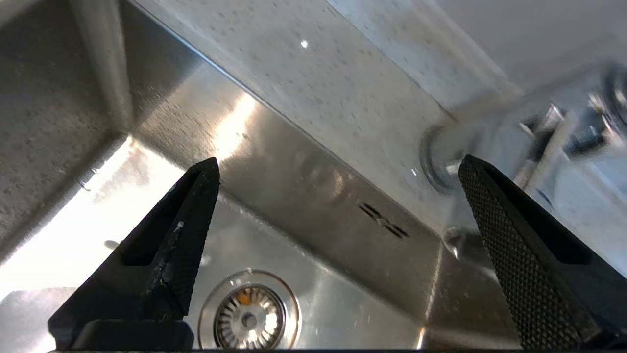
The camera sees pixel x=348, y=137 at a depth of 0.22 metres.
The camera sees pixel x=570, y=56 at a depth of 0.20 metres.
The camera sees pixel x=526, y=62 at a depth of 0.21 metres.
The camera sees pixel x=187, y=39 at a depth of 0.18 metres.
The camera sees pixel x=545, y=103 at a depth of 0.17 metres.
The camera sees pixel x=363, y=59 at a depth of 0.23 metres.
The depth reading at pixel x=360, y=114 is 0.22 metres.
